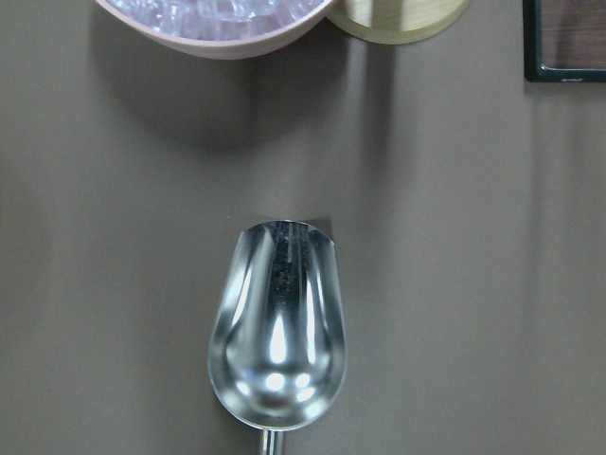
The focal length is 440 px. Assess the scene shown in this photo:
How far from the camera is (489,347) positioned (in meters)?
0.350

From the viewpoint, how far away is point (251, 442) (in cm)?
34.2

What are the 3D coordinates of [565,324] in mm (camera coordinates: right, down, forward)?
(211, 79, 352)

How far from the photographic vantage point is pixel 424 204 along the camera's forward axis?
1.146 feet

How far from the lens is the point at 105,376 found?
33.9 cm

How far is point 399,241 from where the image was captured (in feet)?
1.143

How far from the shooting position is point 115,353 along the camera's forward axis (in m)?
0.340

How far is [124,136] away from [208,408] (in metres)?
0.222

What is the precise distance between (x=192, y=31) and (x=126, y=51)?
4.16 inches

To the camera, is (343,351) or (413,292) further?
(413,292)

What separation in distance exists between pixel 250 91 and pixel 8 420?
12.50 inches

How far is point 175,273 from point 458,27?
11.75 inches

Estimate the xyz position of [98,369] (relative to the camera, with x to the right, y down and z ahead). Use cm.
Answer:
(-15.9, 11.1, 33.9)

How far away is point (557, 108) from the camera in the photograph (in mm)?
353

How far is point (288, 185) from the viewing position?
0.346m

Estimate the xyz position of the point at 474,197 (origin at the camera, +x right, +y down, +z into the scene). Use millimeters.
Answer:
(137, -23, 351)

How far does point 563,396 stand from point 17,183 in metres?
0.464

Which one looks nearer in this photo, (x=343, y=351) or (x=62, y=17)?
(x=343, y=351)

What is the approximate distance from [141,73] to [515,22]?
0.991 feet

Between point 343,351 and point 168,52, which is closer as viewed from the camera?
point 343,351

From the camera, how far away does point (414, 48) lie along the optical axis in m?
0.350
